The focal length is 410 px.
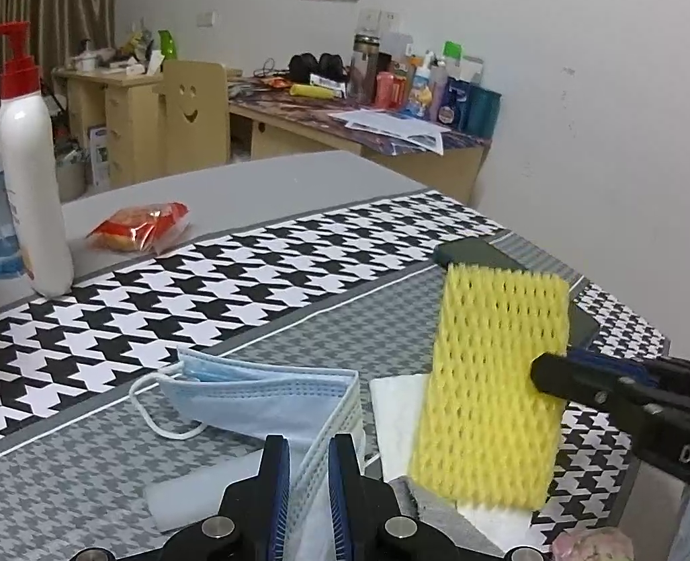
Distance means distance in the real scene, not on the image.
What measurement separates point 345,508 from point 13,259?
32.0 centimetres

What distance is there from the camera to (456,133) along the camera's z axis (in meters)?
1.015

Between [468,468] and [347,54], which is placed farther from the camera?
[347,54]

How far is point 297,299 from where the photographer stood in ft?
0.949

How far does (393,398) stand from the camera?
0.221 metres

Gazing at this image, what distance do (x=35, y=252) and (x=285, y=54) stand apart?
1.600 meters

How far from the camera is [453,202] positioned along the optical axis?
1.737 ft

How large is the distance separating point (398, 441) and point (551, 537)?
10.0 cm

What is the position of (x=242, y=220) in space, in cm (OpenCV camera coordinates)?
(-9.6, -5.8, 38.0)

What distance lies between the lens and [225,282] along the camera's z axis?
29.2cm

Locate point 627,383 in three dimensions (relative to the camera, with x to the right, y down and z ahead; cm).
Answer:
(11.3, 3.5, 13.2)

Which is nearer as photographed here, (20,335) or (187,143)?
(20,335)

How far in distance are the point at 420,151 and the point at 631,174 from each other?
1.930 ft

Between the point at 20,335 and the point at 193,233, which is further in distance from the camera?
the point at 193,233

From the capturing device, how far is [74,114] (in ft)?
6.803

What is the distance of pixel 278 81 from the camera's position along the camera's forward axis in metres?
1.201

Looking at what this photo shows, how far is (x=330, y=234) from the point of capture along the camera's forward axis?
0.385 meters
